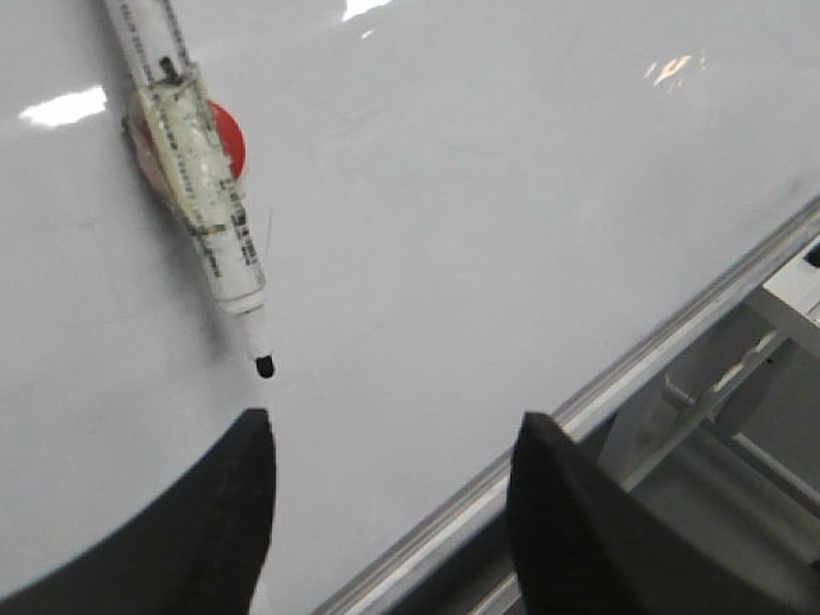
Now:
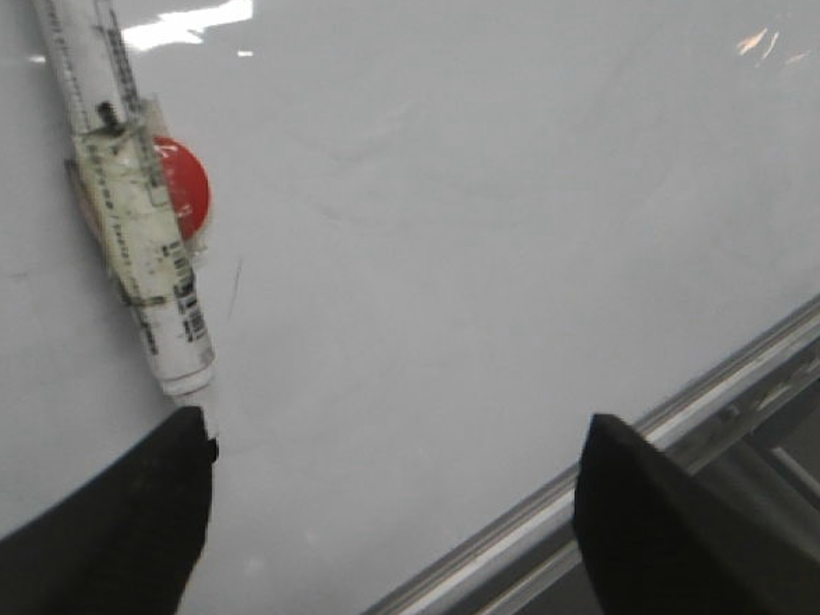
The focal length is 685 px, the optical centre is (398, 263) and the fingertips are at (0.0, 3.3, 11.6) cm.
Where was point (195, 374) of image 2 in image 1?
[253, 294]
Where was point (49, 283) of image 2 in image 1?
[111, 232]
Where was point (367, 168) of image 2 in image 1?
[372, 127]
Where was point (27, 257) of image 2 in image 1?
[91, 208]
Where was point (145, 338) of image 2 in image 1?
[209, 263]
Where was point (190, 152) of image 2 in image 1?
[227, 112]
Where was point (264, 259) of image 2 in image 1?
[293, 208]
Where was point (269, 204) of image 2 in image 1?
[294, 158]
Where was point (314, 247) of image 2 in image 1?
[334, 197]
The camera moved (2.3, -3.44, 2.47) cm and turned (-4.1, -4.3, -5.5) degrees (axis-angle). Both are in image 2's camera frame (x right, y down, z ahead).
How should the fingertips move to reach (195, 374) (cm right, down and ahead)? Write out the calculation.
Match in image 1: (253, 294)
Lens distortion: small
Corrected for the turn = (253, 294) rotated by (4.1, 4.3, 5.5) degrees = (306, 234)
Disparity in y = 234 - 374 = -140 px
Pixels from centre = 234 - 263 = -29 px
Depth = (focal length * move down - pixels from centre * move ahead) / disparity = (685 * (-3.44) - (-29) * 2.47) / (-140) = (-2356.4 - (-71.63)) / (-140) = -2284.77 / (-140) = 16.3 cm
Right of the camera = (x - centre x) * depth / focal length = (195 - 398) * 16.3 / 685 = -4.8 cm
Down from the camera = (y - centre y) * depth / focal length = (374 - 263) * 16.3 / 685 = 2.6 cm
From the fingertips = (right, down, depth) - fingertips = (-4.8, 2.6, 16.3) - (0.0, 3.3, 11.6) = (-4.8, -0.7, 4.7) cm
Between the fingers? no
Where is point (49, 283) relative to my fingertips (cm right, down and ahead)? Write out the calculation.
Match in image 1: (111, 232)
Lens distortion: small
Corrected for the turn = (111, 232) rotated by (4.1, 4.3, 5.5) degrees = (174, 160)
Disparity in x = 174 - 49 = 125 px
Pixels from centre = 174 - 398 = -224 px
Depth = (focal length * move right - pixels from centre * move ahead) / disparity = (685 * 2.3 - (-224) * 2.47) / 125 = (1575.5 - (-553.28)) / 125 = 2128.78 / 125 = 17.0 cm
Right of the camera = (x - centre x) * depth / focal length = (49 - 398) * 17.0 / 685 = -8.7 cm
Down from the camera = (y - centre y) * depth / focal length = (283 - 263) * 17.0 / 685 = 0.5 cm
From the fingertips = (right, down, depth) - fingertips = (-8.7, 0.5, 17.0) - (0.0, 3.3, 11.6) = (-8.7, -2.8, 5.4) cm
Between the fingers? no
